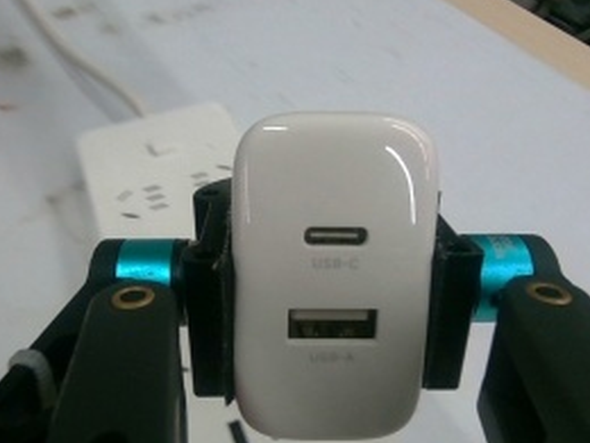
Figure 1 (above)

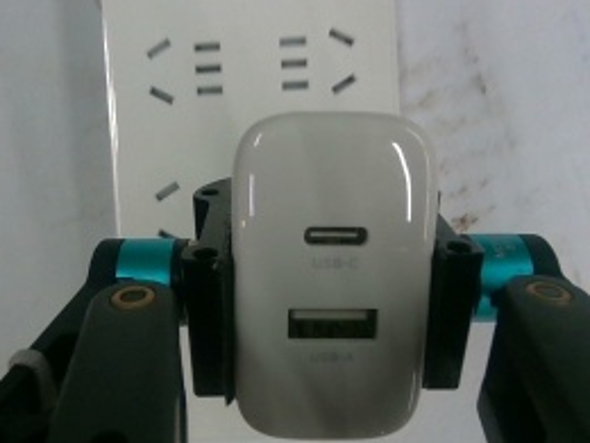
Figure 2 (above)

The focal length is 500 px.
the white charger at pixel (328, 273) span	5.9 cm
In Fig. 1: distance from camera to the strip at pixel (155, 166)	26.1 cm
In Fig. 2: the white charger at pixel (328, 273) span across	3.4 cm
